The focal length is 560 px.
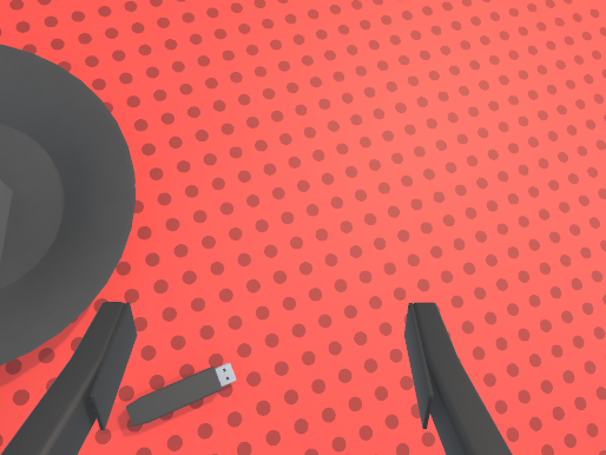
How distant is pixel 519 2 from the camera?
1.073 ft

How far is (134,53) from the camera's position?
28.1cm

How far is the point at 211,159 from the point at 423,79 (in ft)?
0.404

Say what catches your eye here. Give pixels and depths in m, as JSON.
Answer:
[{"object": "plate", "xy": [50, 202], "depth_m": 0.251}, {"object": "plug", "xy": [179, 394], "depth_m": 0.235}]

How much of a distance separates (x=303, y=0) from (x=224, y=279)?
158 mm

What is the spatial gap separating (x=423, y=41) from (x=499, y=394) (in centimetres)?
18.9

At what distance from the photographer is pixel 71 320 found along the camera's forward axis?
0.746ft

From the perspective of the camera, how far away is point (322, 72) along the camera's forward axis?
11.59 inches

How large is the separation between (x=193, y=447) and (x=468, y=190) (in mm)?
179

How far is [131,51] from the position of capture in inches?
11.06

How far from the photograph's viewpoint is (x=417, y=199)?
28.3 cm

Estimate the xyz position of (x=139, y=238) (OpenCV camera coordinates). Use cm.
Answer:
(-7.4, 0.5, 25.7)

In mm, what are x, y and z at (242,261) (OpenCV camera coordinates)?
(-28, 15, 262)

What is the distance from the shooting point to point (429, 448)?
252mm

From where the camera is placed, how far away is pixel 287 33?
29.7 cm
